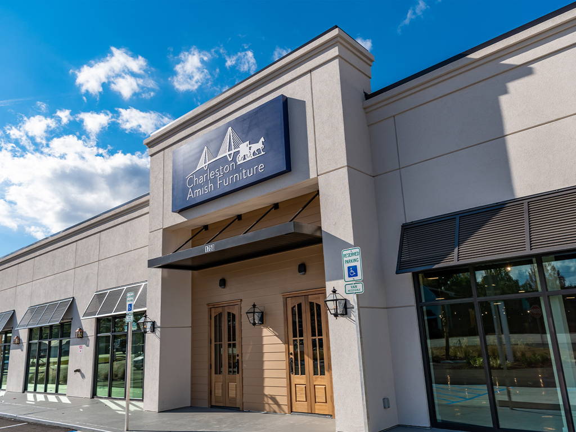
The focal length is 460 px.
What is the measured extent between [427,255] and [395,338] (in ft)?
5.54

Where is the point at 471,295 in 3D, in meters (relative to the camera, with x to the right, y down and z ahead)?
(3.07, 1.33, 7.67)

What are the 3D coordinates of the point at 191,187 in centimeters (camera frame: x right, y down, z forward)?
(-247, -73, 1169)

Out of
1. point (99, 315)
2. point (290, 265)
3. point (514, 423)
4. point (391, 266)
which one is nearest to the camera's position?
point (514, 423)

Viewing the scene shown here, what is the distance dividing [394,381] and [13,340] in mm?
17542

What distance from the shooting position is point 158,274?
39.9ft

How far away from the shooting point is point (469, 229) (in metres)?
7.70

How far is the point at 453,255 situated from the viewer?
762 centimetres

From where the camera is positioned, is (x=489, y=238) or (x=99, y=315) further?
(x=99, y=315)

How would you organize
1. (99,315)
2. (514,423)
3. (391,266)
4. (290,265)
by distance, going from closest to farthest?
(514,423) → (391,266) → (290,265) → (99,315)

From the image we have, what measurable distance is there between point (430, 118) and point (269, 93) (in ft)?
12.1

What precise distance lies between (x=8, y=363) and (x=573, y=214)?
22.0 meters

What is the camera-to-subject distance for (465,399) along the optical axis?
7504 millimetres

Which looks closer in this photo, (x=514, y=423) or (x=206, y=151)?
(x=514, y=423)

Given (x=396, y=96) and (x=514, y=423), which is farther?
(x=396, y=96)

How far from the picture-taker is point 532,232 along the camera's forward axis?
275 inches

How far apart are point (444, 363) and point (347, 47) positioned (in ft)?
21.1

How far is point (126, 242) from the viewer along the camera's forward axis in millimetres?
14914

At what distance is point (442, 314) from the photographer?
7969mm

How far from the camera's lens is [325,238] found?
8.72 m

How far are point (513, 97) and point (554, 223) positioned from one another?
7.72 feet

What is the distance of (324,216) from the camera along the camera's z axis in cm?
880

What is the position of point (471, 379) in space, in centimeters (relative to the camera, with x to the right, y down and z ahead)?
(300, 267, 748)
